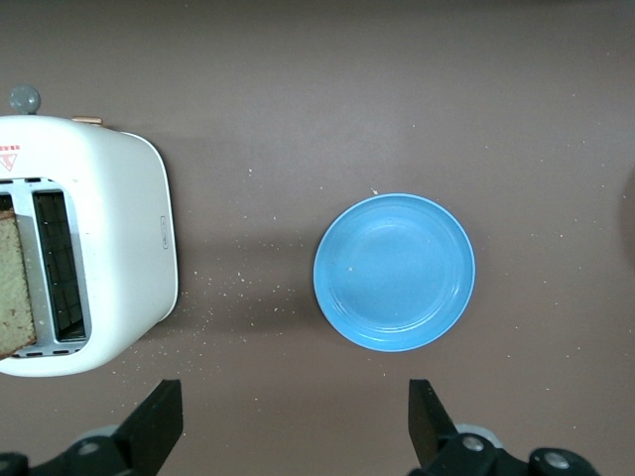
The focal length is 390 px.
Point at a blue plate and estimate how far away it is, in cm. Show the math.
Location: (393, 270)
Opposite edges: (314, 272), (474, 272)
Span in pixels = 474 - 314 = 160 px
Physical span ≈ 19.9 cm
Distance from the camera = focal length · physical span / span in pixels = 390 · 19.9 / 160 = 48.5 cm
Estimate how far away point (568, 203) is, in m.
0.492
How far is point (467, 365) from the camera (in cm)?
51.8
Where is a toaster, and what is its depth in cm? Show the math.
Location: (84, 188)
Opposite edges: (88, 124), (88, 369)
Span in pixels = 369 - 124 = 245 px
Physical span ≈ 21.1 cm
Distance from the camera = focal length · physical span / span in pixels = 390 · 21.1 / 245 = 33.6 cm
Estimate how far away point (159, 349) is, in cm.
49.5
